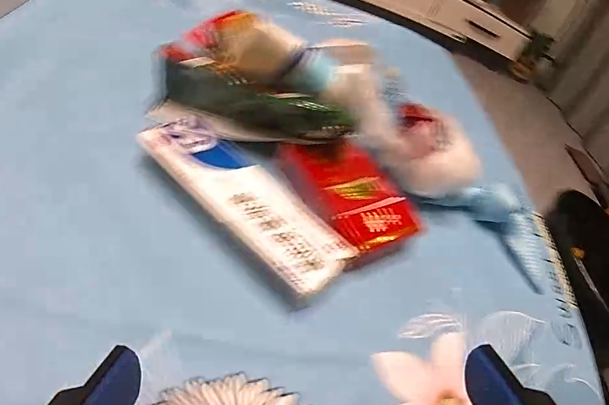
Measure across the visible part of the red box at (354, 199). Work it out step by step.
True size ≈ 8.6 cm
Edge pixels: (309, 145), (395, 247)
Size in the image = √((395 − 309)² + (247 − 145)²) = 133 px
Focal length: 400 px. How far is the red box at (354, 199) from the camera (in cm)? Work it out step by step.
Distance = focal length × true size / size in the image = 400 × 8.6 / 133 = 25.9 cm
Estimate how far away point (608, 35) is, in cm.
172.3
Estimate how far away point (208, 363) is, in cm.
17.4
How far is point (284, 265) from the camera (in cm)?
19.4
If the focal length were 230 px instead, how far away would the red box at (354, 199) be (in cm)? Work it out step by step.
Distance = focal length × true size / size in the image = 230 × 8.6 / 133 = 14.9 cm
